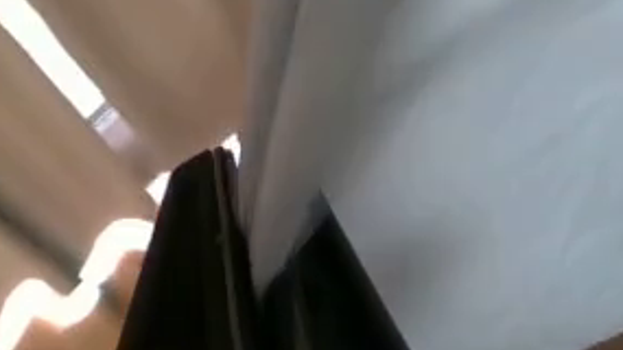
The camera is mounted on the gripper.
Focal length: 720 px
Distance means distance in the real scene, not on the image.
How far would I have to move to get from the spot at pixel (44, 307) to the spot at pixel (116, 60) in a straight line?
around 50.6 centimetres
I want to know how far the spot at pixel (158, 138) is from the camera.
around 100.8 centimetres
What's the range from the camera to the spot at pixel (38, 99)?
around 84.6 centimetres
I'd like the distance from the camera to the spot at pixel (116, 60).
around 86.9 centimetres
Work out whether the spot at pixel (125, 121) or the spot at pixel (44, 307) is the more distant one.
the spot at pixel (44, 307)
